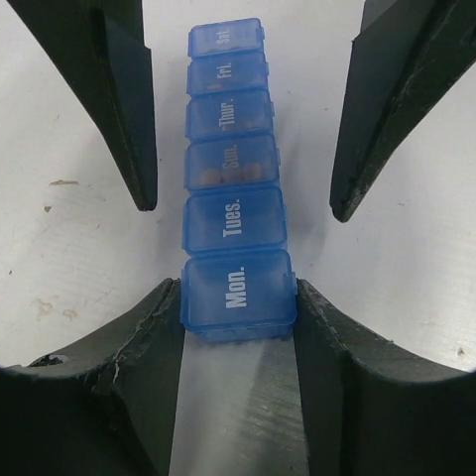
the blue organiser strip at x=237, y=277 aperture needed (m): 0.04
estimated depth of the blue organiser strip at x=237, y=277 (m): 0.13
